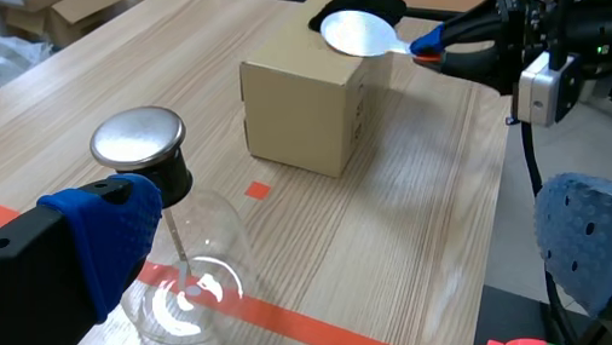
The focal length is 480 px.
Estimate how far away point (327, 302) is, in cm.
35.1
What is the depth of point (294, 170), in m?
0.46
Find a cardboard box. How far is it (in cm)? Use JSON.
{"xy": [311, 96], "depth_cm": 40.2}
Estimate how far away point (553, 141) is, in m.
1.70
